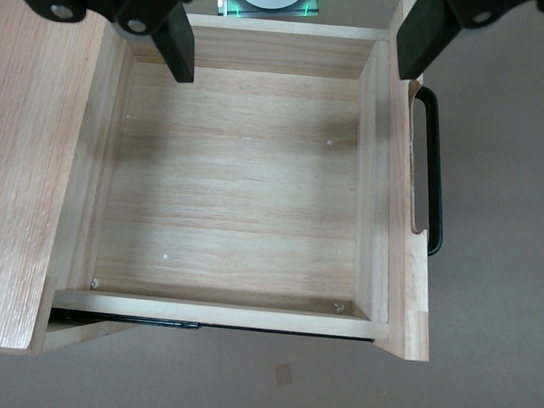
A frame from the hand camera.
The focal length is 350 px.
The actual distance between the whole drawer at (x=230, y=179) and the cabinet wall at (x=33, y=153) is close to 0.176 m.
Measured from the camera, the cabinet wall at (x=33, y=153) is 0.251 m away.
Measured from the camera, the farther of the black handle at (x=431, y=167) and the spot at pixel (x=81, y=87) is the black handle at (x=431, y=167).
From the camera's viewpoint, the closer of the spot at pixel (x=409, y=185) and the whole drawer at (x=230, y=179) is the spot at pixel (x=409, y=185).
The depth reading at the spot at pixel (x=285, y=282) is 0.343 m.
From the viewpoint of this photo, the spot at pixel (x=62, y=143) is 0.252 m away.
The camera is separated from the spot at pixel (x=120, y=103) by 0.372 m.
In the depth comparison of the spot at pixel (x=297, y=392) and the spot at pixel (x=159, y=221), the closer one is the spot at pixel (x=159, y=221).
